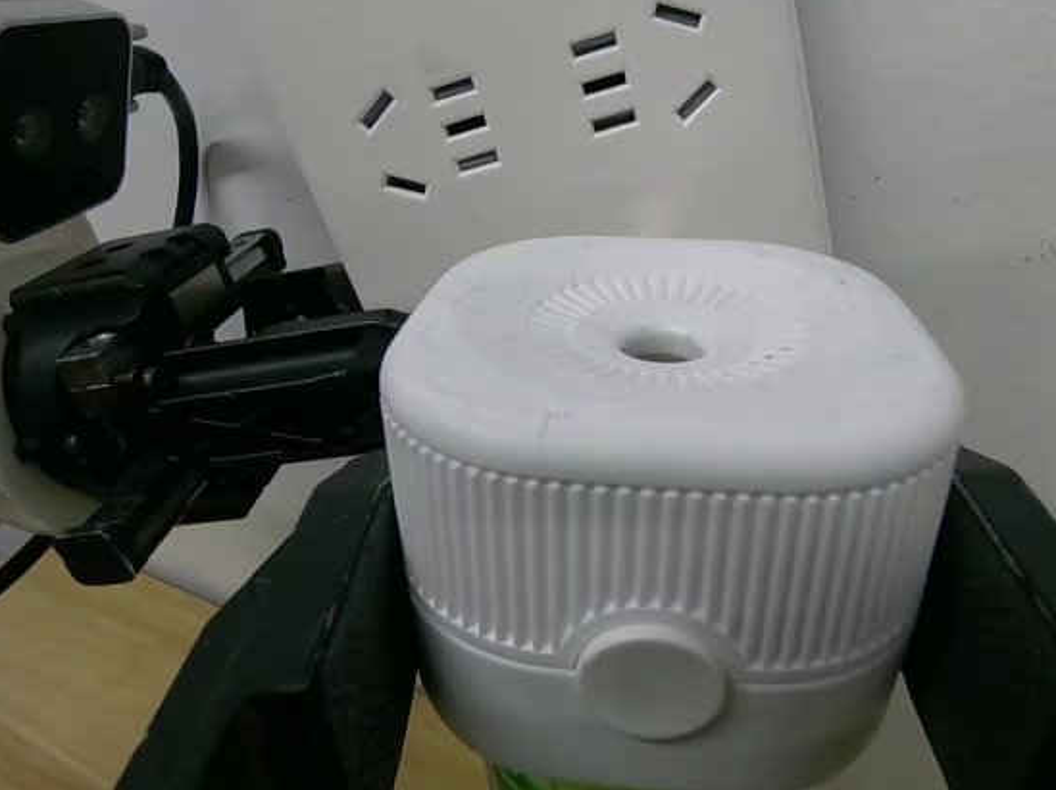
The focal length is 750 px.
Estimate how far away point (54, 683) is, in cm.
41.0
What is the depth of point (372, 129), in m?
0.143
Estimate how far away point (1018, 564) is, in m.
0.065
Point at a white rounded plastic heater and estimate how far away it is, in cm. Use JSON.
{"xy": [676, 452], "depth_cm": 6.0}
